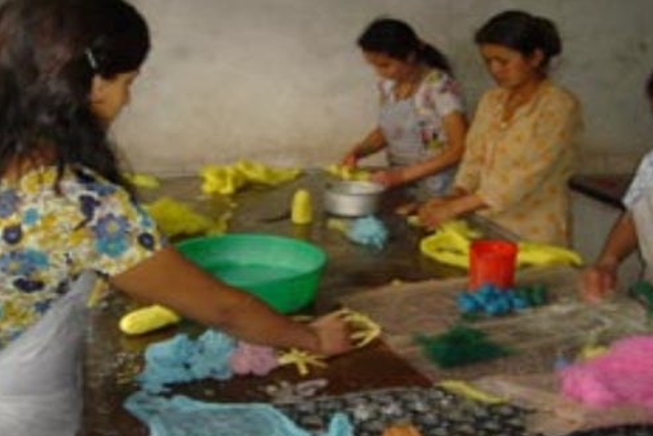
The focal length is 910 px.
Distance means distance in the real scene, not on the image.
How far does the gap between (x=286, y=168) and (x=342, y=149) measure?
0.31 m

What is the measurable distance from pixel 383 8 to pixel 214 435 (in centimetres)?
344

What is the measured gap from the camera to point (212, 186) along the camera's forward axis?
335cm

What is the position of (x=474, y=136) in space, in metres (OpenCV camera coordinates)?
(0.55, -0.30, 3.39)

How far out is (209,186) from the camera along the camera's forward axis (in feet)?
11.0

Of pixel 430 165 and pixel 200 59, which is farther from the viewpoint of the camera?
pixel 200 59

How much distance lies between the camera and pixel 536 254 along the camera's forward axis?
2462 millimetres

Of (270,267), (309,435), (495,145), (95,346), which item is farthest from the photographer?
(495,145)

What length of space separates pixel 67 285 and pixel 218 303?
0.91ft

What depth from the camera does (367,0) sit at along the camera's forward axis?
179 inches

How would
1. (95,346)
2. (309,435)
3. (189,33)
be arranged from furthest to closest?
(189,33) → (95,346) → (309,435)

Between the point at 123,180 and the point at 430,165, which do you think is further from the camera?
the point at 430,165

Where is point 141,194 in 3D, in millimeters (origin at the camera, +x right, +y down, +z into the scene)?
(-677, -85, 3340)

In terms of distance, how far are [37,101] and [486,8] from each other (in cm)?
353

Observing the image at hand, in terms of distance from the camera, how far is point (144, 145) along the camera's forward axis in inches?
179

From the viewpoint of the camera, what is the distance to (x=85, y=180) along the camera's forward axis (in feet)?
5.03

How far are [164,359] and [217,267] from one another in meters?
0.52

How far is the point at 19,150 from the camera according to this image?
1.53 metres

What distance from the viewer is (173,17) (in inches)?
172

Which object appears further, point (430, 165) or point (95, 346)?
point (430, 165)

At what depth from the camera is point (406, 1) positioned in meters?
4.58

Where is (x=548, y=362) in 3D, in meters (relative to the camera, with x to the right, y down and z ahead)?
(0.44, 0.29, 1.81)

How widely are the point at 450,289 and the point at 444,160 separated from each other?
138 centimetres
